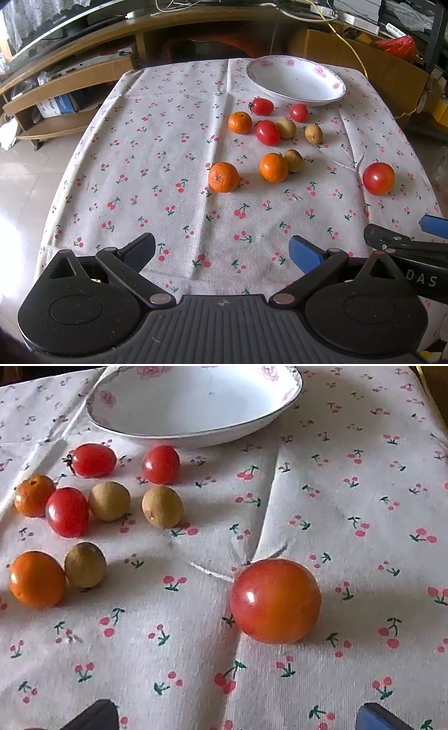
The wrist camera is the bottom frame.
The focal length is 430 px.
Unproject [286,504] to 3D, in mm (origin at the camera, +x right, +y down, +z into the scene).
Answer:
(40, -29, 283)

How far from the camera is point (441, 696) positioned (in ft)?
0.60

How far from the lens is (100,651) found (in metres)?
0.22

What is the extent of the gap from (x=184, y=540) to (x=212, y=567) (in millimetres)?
32

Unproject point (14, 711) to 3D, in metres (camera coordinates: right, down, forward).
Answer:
(-0.110, 0.081, 0.198)

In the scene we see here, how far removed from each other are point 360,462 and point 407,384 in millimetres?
156

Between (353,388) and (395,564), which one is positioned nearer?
(395,564)

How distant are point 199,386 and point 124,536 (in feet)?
0.64

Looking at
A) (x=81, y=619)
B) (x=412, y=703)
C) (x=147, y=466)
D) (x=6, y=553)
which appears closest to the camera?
(x=412, y=703)

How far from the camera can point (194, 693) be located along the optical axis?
0.646ft

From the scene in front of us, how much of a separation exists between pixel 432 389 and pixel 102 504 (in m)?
0.40

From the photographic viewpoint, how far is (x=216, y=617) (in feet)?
0.74

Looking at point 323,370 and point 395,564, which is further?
point 323,370

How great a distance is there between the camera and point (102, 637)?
0.747 feet

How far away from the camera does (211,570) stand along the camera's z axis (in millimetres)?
252

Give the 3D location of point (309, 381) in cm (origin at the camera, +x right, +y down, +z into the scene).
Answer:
(8.3, -16.7, 41.1)

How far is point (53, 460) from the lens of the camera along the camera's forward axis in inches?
13.83

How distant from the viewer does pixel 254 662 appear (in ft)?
0.68

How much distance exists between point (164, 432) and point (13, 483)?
0.13m

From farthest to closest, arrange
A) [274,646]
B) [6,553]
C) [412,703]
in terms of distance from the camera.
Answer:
[6,553] > [274,646] > [412,703]

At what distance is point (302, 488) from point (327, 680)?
14.0 centimetres

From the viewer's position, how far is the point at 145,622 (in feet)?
0.75

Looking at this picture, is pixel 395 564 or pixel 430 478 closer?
pixel 395 564
